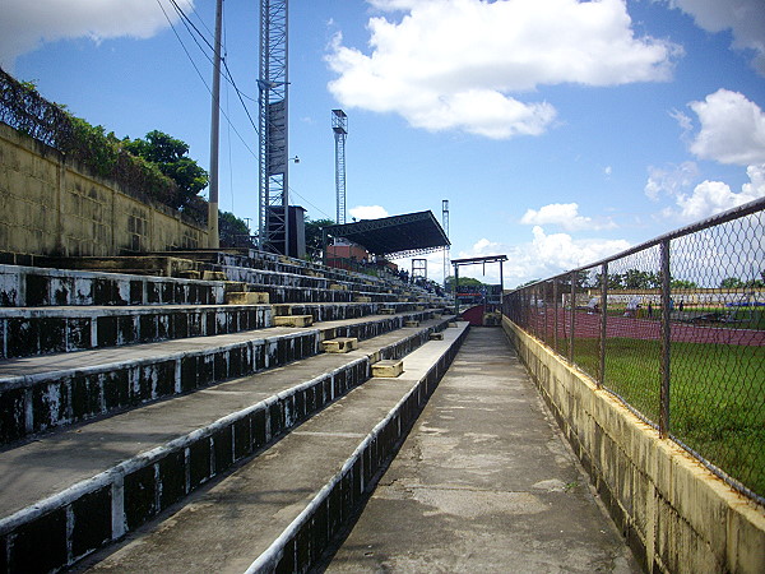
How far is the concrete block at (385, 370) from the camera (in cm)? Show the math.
Endpoints: (371, 368), (403, 368)
Actual span ≈ 39.4 cm
Span in the image = 403 - 371 = 32 px
Focal length ≈ 560 px
Depth = focal length · actual span / span in the image = 560 · 39.4 / 32 = 689.5 cm
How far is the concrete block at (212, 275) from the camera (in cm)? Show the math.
Endpoints: (201, 275), (225, 276)
Actual span ≈ 32.3 cm
Span in the image = √((225 - 201)² + (276 - 275)²) = 24 px
Depth = focal length · actual span / span in the image = 560 · 32.3 / 24 = 753.7 cm
